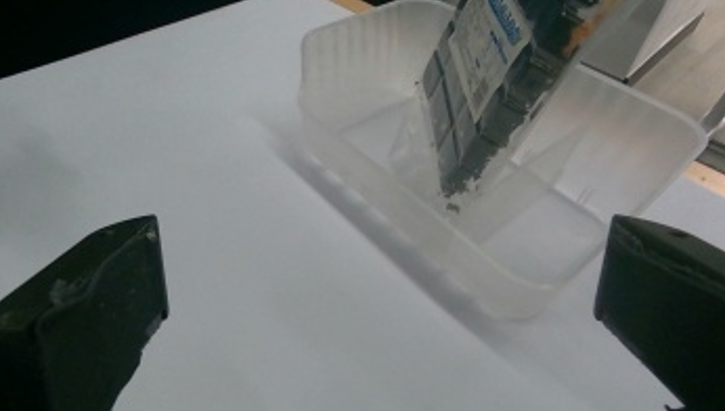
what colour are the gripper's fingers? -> very dark, almost black
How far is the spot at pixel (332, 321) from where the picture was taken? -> 271 millimeters
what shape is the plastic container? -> a rectangle with rounded corners
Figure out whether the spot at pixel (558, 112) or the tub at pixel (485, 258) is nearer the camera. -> the tub at pixel (485, 258)
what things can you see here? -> a clear plastic tub with a dark, labelled packet-like object in it, on a white surface, with two dark gripper fingers at the sides.
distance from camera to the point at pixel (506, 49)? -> 253 millimeters
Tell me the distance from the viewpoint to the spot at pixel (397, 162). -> 364 millimeters
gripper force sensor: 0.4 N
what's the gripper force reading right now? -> 0.4 N
